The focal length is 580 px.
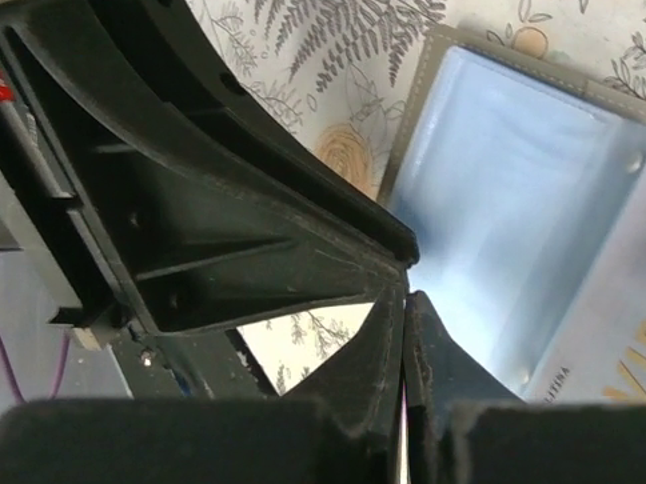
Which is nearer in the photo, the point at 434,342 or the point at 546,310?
the point at 434,342

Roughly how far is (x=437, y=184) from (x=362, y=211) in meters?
0.03

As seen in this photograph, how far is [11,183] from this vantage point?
0.17 meters

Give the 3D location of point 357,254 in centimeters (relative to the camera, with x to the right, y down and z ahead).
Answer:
(1.0, 0.3, 16.6)

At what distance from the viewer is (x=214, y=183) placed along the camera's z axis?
0.525ft

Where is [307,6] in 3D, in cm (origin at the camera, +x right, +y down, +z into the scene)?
(-0.6, -10.5, 25.8)

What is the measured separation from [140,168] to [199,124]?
0.02m

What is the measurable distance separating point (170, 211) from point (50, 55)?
0.05m

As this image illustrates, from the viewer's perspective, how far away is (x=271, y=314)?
18.2cm

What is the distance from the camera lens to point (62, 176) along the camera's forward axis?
0.537 feet

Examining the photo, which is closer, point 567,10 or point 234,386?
point 567,10

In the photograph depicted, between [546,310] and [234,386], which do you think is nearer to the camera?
[546,310]

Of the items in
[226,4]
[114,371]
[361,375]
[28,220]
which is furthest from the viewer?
[114,371]

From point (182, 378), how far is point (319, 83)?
203mm

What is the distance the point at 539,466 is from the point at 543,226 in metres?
0.14

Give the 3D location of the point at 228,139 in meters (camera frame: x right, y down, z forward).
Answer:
(-0.028, -0.031, 0.181)

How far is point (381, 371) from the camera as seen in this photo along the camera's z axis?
0.294 ft

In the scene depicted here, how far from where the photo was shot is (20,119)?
15.9 centimetres

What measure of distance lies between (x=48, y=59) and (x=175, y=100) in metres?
0.04

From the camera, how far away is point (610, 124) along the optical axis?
140 millimetres

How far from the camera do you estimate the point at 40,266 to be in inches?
6.99

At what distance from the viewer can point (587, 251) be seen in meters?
0.15

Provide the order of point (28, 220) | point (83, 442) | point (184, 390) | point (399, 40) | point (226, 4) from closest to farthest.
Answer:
point (83, 442) < point (28, 220) < point (399, 40) < point (226, 4) < point (184, 390)
